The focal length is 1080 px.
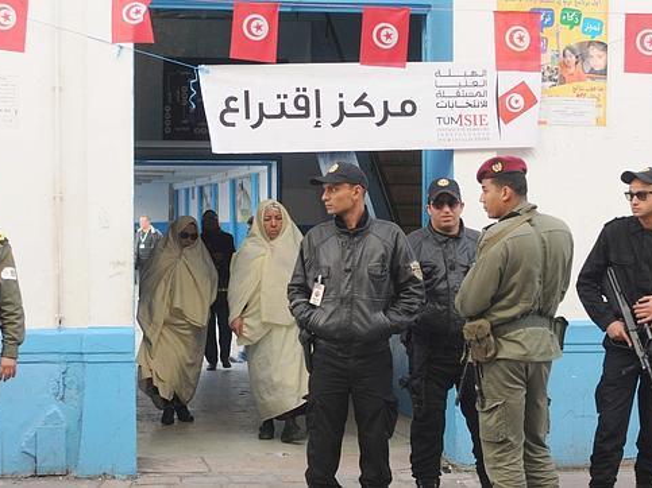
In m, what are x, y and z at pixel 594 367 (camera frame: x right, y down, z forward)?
(1.76, 0.81, 7.13)

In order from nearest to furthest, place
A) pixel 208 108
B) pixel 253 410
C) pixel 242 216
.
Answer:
1. pixel 208 108
2. pixel 253 410
3. pixel 242 216

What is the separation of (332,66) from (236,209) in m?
4.34

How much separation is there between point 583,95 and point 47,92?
3444 mm

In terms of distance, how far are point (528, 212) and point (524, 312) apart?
49 cm

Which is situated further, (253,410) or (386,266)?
(253,410)

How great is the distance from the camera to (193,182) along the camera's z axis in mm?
12015

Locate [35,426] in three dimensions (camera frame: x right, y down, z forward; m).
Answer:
(-1.77, 1.12, 6.50)

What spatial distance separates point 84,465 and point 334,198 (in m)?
2.43

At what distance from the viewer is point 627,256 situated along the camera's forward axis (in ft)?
19.2

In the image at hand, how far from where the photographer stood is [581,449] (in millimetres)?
7136

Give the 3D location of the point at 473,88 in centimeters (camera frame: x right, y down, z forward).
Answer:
(95, -101, 700)

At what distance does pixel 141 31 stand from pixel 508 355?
307cm

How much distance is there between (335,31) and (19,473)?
18.1ft

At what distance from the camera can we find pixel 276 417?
7.82 m

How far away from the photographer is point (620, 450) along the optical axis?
581 centimetres

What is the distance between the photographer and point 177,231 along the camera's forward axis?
8.64 m

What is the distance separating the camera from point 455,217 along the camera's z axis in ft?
20.3

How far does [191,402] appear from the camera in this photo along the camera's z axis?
940 cm

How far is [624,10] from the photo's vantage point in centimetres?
717

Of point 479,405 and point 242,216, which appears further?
point 242,216

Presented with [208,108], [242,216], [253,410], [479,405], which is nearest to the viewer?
[479,405]
